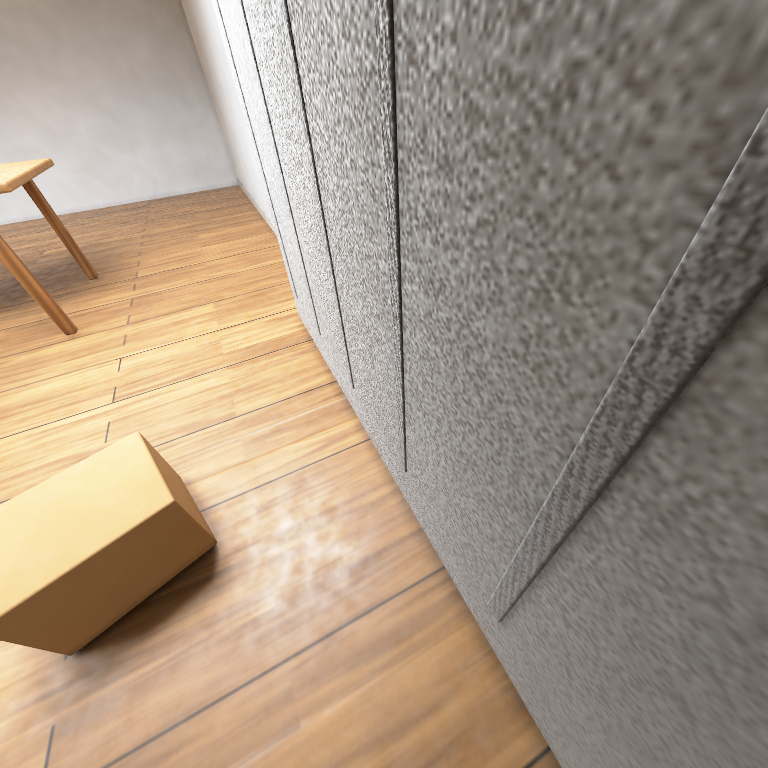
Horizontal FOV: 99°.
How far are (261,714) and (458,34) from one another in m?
1.20

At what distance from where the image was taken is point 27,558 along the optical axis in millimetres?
762

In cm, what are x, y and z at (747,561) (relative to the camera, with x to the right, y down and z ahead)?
(24.3, 11.8, 21.9)

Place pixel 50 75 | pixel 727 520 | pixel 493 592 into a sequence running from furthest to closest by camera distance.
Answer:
pixel 50 75 > pixel 493 592 > pixel 727 520

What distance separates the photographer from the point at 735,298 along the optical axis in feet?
0.58

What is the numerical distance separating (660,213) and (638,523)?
24.8cm

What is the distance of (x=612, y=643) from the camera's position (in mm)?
376

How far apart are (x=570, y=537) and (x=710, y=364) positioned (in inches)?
10.25

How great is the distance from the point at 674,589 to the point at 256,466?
1.21 metres

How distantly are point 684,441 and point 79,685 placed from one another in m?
1.32

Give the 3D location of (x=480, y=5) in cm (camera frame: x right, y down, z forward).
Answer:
(7.5, -29.2, 25.4)

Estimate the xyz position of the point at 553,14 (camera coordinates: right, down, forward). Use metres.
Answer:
(0.109, -0.237, 0.211)

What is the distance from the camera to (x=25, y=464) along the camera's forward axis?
131.5cm

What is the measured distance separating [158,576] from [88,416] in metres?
0.99

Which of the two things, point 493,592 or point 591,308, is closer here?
point 591,308

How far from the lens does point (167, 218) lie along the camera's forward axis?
3.77m

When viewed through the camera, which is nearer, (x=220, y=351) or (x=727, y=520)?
(x=727, y=520)

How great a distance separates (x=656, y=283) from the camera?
21.1 cm

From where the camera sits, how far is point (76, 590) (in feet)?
2.53

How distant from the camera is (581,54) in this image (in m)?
0.20

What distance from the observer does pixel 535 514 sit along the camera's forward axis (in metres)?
0.43

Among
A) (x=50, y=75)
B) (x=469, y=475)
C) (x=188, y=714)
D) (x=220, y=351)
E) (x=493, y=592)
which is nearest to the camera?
(x=469, y=475)

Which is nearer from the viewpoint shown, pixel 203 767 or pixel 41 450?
pixel 203 767
